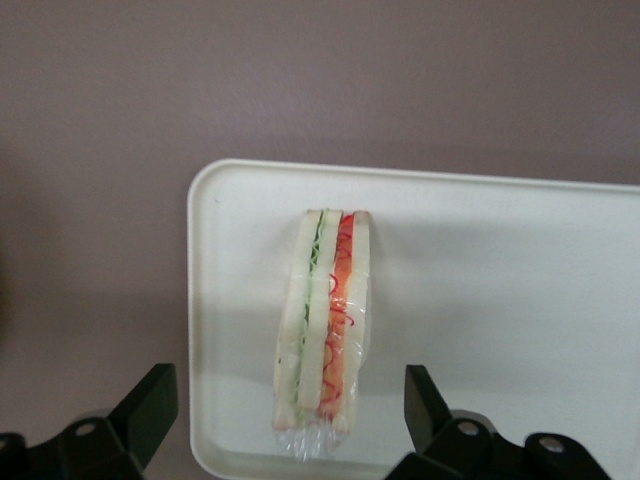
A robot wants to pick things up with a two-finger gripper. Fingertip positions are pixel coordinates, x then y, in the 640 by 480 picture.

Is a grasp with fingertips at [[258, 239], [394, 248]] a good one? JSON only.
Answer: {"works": false, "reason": "slips"}

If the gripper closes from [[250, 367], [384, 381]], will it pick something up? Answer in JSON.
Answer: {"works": true}

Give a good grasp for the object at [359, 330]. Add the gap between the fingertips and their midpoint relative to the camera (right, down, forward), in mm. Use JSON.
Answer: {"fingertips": [[262, 329], [380, 340]], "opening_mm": 73, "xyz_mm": [-1, 55, 239]}

